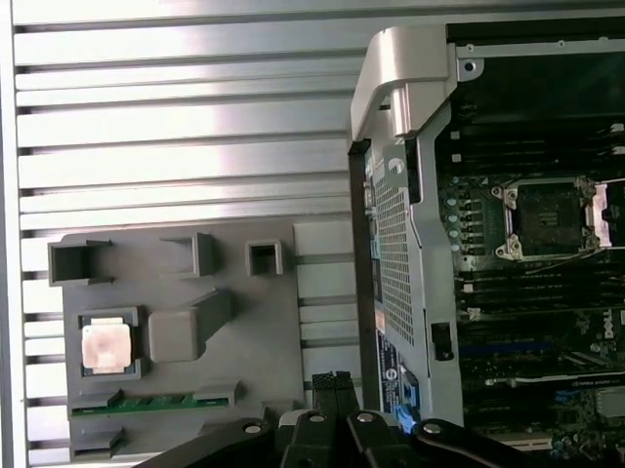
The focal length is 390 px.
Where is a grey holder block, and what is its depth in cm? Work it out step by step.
Pixel: (181, 331)
Endpoints: (182, 306), (201, 355)
Size in pixels = sqrt((201 - 182)^2 + (355 - 306)^2) = 53 px
Real size ≈ 3.1 cm
Depth = focal length * real size / size in pixels = 390 * 3.1 / 53 = 22.8 cm
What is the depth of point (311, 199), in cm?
37.2
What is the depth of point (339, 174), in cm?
37.3
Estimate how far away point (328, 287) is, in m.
0.37
